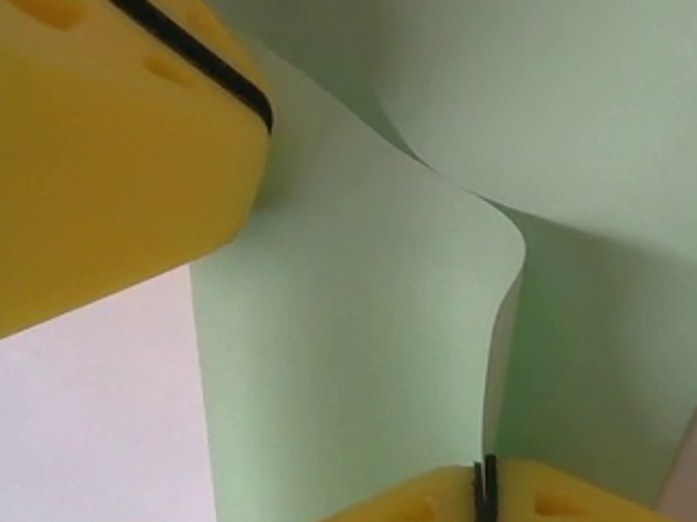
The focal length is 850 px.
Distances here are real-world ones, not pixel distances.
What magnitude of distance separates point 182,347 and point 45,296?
0.140 feet

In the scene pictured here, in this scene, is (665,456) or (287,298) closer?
(665,456)

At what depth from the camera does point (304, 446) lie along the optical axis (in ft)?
0.36

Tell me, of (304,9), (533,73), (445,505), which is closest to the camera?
(445,505)

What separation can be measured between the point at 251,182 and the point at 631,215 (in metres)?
0.04

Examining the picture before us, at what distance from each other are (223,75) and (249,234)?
31 mm

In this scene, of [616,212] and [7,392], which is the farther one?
[7,392]

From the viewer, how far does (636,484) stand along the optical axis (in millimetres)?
90

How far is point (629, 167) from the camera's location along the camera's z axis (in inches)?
3.78

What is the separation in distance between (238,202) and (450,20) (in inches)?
1.59

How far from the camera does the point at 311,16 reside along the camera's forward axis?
0.409ft

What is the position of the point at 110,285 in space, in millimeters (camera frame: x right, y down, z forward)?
(-24, 2, 89)

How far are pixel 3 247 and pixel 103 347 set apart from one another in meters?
0.06

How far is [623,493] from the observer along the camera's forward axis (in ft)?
0.30

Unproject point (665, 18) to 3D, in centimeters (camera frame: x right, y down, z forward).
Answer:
(3.8, -2.9, 9.7)

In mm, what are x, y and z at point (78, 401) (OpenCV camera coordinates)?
(-40, 21, 134)

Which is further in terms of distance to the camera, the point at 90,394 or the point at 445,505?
the point at 90,394

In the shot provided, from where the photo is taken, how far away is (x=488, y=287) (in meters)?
0.10

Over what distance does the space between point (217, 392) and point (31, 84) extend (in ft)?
0.20

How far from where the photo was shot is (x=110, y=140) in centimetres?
7.9

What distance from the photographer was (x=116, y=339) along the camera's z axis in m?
0.13

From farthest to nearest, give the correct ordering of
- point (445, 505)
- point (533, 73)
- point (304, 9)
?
point (304, 9)
point (533, 73)
point (445, 505)

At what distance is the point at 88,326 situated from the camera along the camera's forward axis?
0.446 feet
